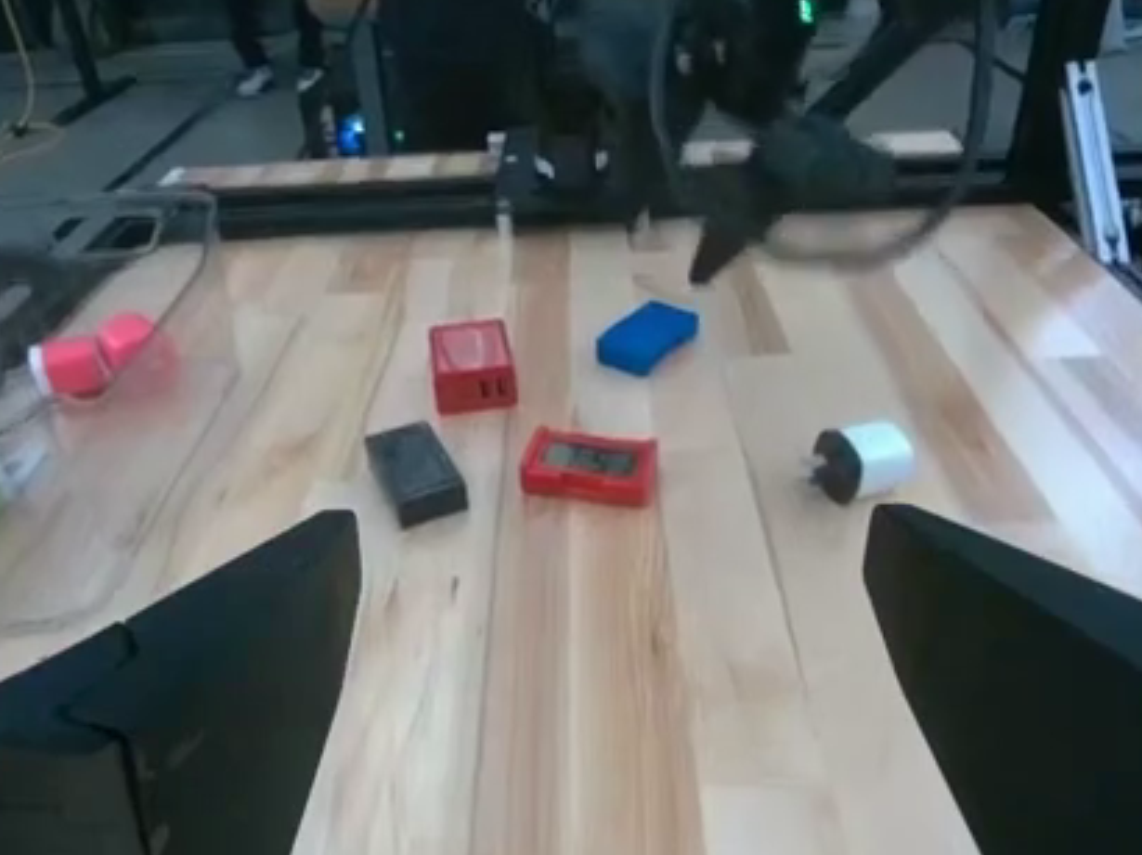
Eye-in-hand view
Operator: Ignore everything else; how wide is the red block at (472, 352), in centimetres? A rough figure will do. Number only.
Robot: 5
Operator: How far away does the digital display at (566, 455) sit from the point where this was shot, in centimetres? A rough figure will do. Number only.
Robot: 45
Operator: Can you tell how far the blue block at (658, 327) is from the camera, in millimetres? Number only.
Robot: 554
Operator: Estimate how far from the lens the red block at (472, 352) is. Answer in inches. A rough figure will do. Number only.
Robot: 20
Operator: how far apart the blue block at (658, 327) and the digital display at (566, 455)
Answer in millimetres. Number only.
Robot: 137
